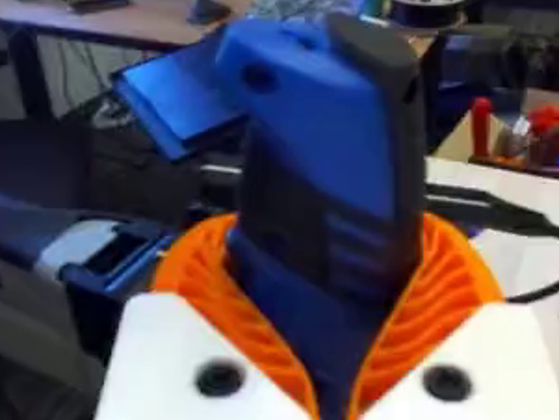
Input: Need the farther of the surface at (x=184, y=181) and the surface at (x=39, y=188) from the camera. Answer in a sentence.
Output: The surface at (x=184, y=181), it's more distant.
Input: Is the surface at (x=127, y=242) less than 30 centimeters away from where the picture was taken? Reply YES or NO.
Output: NO.
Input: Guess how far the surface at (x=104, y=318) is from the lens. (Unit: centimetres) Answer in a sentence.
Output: The depth is 42.2 centimeters.
